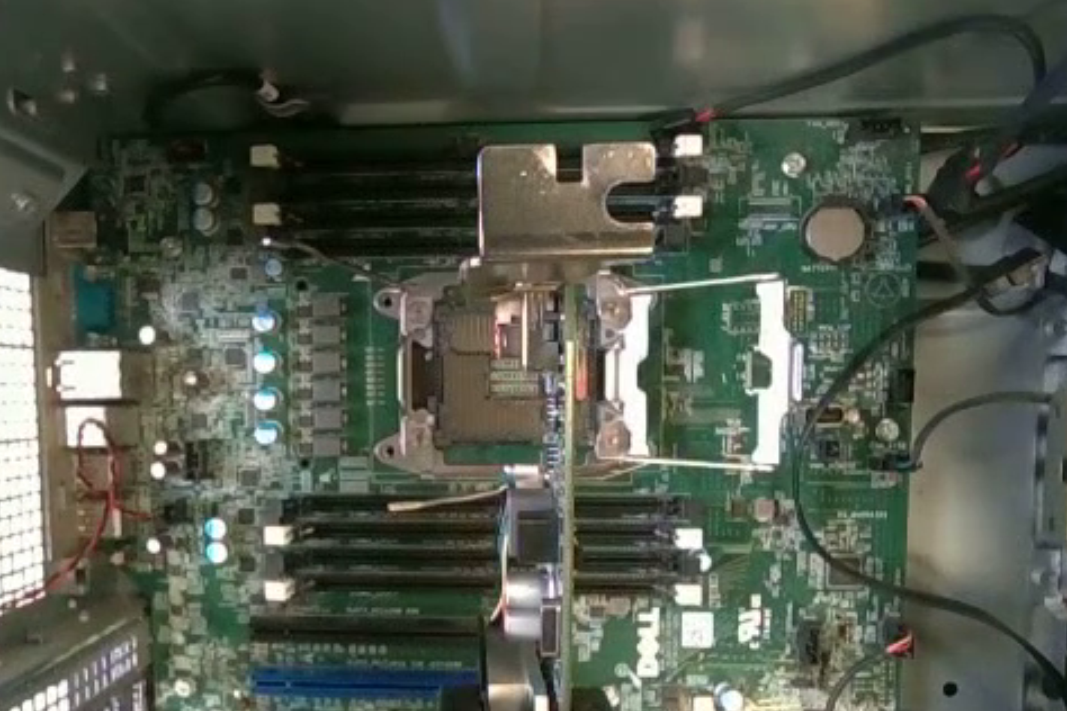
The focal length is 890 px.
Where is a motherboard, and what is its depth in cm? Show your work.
Position in the image: (325, 424)
Opposite edges: (125, 466), (879, 464)
Size in pixels = √((879 − 125)² + (466 − 464)²) = 754 px
True size ≈ 27.7 cm
Depth = focal length × true size / size in pixels = 890 × 27.7 / 754 = 32.7 cm
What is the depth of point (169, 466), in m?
0.337
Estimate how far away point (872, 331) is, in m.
0.311
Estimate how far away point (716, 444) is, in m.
0.320
